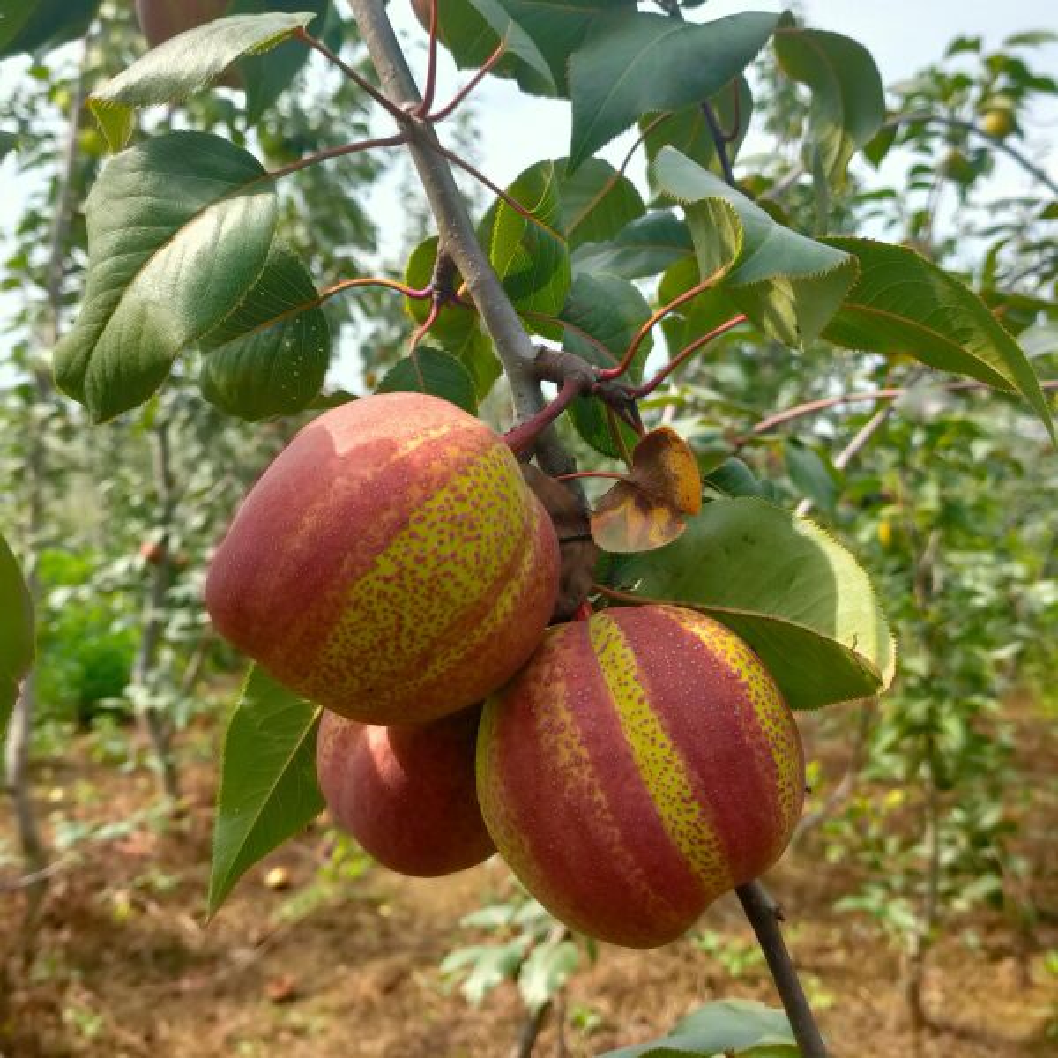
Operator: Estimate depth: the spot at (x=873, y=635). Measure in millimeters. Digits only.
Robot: 364
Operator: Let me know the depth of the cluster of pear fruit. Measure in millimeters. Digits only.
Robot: 364
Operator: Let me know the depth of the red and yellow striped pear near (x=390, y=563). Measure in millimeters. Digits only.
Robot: 345
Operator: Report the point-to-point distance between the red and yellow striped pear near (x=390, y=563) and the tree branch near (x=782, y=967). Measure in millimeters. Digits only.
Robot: 133
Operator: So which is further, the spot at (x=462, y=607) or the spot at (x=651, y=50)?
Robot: spot at (x=651, y=50)
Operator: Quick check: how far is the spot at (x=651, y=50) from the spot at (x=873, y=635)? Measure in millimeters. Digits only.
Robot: 176
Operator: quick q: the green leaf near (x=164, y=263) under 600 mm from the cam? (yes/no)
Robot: Yes.
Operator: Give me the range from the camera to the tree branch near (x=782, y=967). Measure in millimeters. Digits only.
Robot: 364
